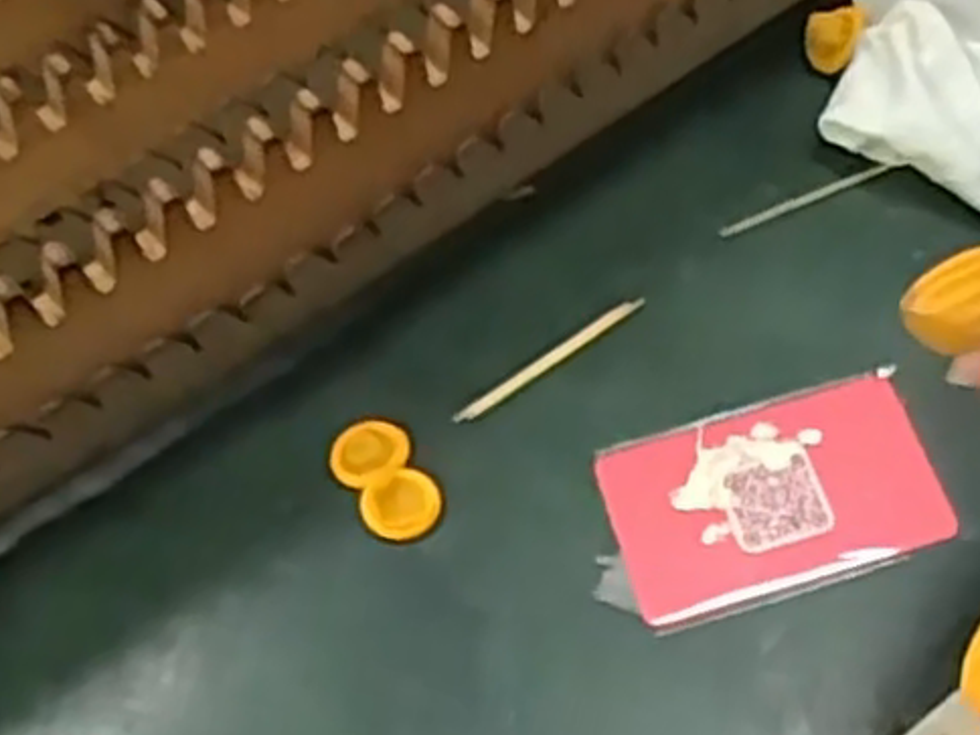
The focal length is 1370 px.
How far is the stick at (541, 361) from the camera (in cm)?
39.0
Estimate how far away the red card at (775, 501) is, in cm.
36.7
